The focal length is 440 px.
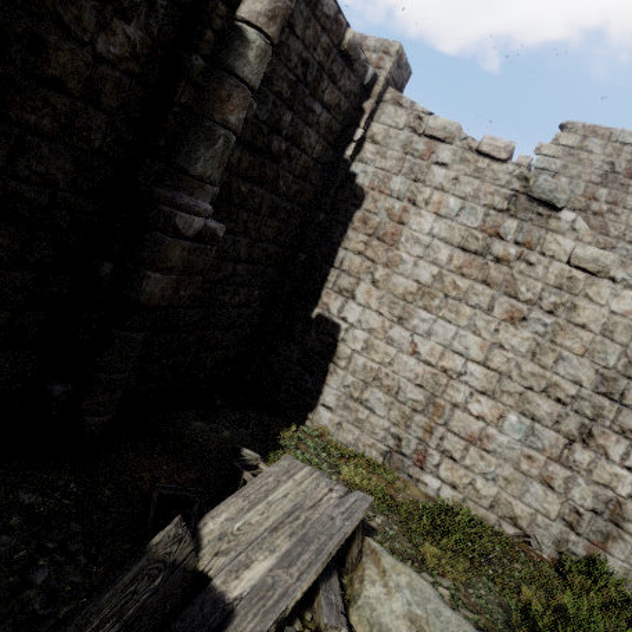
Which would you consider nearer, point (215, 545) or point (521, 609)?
point (215, 545)

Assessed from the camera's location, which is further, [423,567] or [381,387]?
[381,387]

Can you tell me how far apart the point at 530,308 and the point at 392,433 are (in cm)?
365

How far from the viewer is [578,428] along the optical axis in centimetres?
812

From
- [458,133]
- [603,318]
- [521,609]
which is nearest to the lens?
[521,609]

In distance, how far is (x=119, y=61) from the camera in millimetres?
4489

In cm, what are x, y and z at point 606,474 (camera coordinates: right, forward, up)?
(504, 799, -272)

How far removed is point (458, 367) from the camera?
348 inches

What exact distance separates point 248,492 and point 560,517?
19.5 ft

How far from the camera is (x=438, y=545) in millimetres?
7381

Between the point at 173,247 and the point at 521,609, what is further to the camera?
the point at 521,609

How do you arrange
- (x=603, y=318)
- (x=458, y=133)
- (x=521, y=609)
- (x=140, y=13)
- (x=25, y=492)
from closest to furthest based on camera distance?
(x=140, y=13) → (x=25, y=492) → (x=521, y=609) → (x=603, y=318) → (x=458, y=133)

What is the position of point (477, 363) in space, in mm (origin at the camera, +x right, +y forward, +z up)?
(3122, 8696, -890)

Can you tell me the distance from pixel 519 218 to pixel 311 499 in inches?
252

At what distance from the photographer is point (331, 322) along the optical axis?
9809mm

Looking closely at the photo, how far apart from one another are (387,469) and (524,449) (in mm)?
2647

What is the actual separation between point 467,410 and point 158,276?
6351mm

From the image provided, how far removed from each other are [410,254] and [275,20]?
206 inches

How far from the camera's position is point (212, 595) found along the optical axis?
4373mm

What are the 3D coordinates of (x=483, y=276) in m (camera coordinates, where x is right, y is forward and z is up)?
(3.27, 8.66, 0.80)

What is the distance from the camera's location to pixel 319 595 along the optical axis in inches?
198

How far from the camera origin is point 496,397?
8.58 meters

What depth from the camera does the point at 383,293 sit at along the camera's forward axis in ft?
30.8
